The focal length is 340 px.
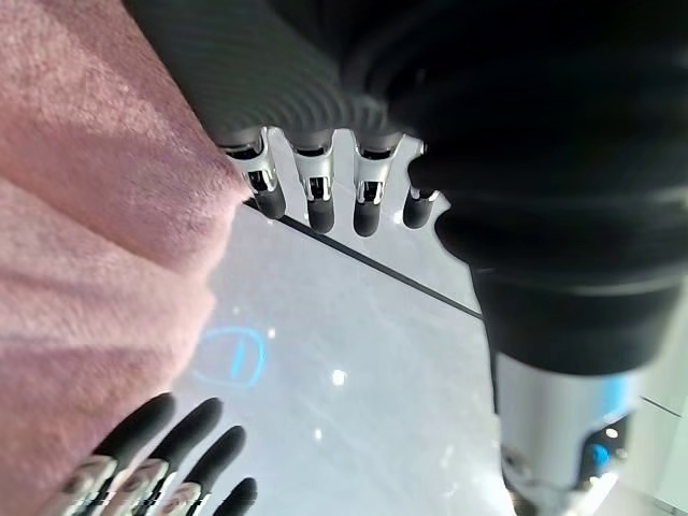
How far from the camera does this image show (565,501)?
0.272 feet

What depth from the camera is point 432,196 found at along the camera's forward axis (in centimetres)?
14.2

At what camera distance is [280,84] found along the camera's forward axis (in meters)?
0.074

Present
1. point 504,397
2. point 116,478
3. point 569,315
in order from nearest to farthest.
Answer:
point 569,315 < point 504,397 < point 116,478

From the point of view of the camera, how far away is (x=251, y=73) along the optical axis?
72 millimetres

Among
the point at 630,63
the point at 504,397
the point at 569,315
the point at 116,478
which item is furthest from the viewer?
the point at 116,478

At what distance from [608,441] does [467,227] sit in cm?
5.7

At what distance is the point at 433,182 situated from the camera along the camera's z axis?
6.8 centimetres

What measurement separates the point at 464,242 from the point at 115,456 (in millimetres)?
154

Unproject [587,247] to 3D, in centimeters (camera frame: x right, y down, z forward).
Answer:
(3.9, -0.5, 5.6)

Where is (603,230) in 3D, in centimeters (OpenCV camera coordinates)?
(4.1, -0.8, 5.5)

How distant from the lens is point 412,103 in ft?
0.202

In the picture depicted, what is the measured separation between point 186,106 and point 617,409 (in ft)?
0.564

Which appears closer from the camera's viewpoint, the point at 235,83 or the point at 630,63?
the point at 630,63

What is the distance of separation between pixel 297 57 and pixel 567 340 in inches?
2.93

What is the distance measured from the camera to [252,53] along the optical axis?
0.217 ft

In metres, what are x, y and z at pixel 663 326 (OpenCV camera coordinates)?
(0.060, 0.009, 0.064)

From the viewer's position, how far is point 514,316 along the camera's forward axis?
0.067 metres

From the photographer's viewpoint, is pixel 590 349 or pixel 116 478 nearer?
pixel 590 349

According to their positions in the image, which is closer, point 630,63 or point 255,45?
point 630,63

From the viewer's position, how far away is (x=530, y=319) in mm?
64

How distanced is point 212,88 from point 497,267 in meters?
0.073

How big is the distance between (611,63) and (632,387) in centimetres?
6.0
